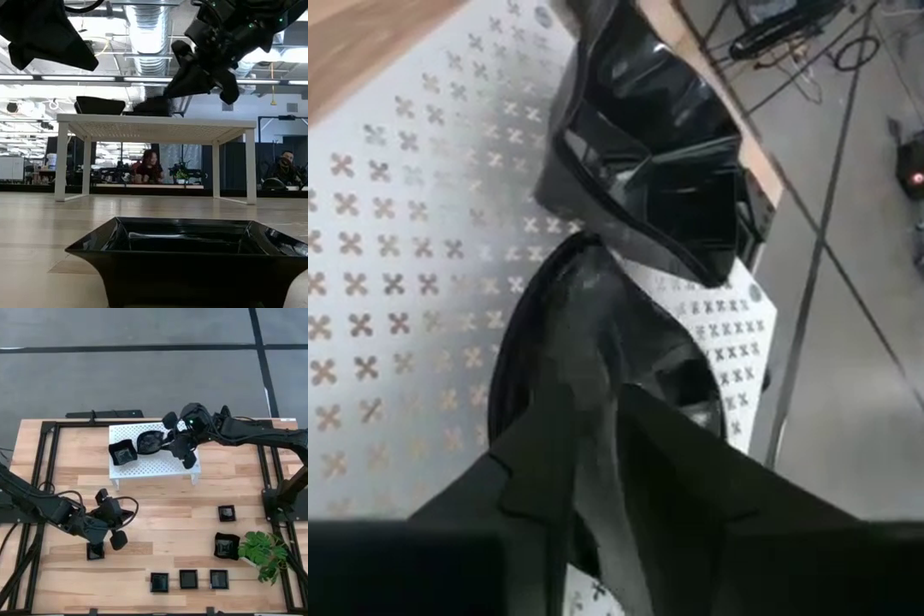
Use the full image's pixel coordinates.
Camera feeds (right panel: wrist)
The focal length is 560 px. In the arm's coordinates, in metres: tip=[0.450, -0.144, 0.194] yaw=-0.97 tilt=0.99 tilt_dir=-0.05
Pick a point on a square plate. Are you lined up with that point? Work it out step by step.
Square plate: at (654, 156)
Going straight down, the gripper lands at: (428, 437)
Error right in the image ≈ 0.090 m
Error up in the image ≈ 0.128 m
Image right, in the arm's axes = (cos(yaw), sin(yaw)) = (cos(-0.97), sin(-0.97)) = (0.565, -0.825)
Image up, in the arm's axes = (-sin(yaw), cos(yaw)) = (0.825, 0.565)
Move = error right × image right + error up × image up = 0.090 × (0.565, -0.825) + 0.128 × (0.825, 0.565) = (0.156, -0.002) m
New position = tip + move = (0.450, -0.144) + (0.156, -0.002) = (0.606, -0.146) m
Length of the move = √(0.156² + (-0.002)²) = 0.156 m
Lined up (within 0.02 m)? 0.156 ≥ 0.02, so no
